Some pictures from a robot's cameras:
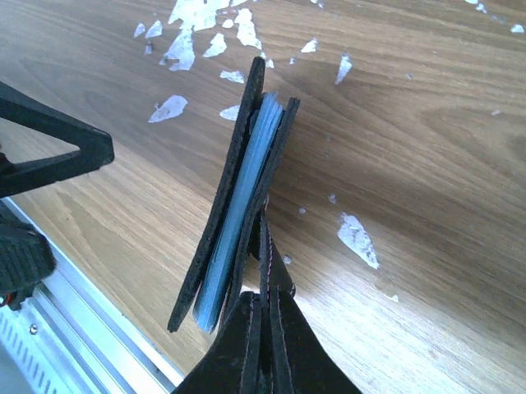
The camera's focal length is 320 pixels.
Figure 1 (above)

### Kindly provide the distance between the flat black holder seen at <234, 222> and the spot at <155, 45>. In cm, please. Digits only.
18.3

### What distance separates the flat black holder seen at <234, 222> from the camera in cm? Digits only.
11.4

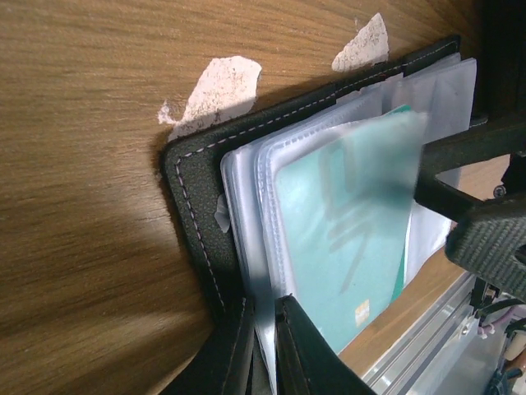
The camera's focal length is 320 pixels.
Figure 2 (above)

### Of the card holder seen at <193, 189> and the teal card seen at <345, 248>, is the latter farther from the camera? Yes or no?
Yes.

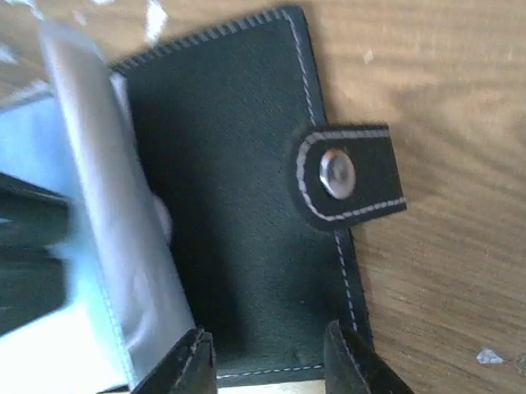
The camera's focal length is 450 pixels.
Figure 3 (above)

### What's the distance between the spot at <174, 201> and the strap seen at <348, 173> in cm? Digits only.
6.3

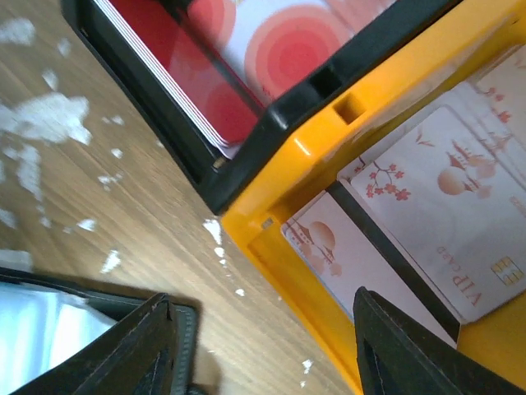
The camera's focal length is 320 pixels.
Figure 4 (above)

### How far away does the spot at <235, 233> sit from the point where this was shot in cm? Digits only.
12.6

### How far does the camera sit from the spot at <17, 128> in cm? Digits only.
18.0

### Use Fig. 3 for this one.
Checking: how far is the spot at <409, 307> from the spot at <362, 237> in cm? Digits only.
2.2

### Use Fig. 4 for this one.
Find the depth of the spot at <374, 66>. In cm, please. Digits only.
8.5

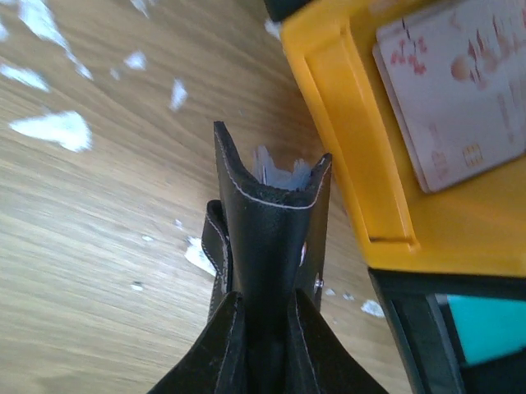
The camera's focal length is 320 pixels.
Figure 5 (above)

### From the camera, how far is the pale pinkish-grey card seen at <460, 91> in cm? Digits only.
16.4

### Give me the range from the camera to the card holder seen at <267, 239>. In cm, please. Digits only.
6.9

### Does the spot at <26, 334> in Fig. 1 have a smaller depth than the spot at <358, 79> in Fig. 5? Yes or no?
No.

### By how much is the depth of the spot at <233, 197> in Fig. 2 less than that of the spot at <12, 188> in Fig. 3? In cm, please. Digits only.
3.8

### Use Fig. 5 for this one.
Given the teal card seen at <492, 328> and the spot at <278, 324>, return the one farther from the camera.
teal card seen at <492, 328>

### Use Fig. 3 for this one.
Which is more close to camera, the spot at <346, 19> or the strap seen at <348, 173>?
strap seen at <348, 173>

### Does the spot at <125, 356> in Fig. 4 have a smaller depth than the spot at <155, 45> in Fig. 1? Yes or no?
Yes.

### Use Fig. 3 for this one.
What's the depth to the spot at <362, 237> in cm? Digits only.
12.2

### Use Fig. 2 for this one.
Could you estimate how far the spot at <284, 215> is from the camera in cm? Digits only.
8.4

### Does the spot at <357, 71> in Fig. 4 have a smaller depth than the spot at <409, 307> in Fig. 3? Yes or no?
Yes.

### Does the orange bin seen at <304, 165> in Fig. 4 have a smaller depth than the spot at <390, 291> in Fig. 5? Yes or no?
Yes.

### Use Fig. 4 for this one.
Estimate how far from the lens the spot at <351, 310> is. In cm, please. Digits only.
11.5

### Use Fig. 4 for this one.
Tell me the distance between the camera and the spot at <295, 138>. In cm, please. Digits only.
8.4

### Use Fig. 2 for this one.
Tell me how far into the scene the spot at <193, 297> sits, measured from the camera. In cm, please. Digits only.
8.6

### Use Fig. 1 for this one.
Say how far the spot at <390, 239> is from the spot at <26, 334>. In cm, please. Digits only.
33.8

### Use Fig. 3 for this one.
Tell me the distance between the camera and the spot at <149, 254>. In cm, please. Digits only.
11.2

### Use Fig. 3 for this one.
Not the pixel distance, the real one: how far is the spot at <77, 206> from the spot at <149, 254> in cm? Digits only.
3.2

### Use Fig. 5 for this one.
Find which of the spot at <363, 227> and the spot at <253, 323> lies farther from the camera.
spot at <363, 227>

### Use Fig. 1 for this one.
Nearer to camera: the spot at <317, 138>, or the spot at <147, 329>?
spot at <317, 138>

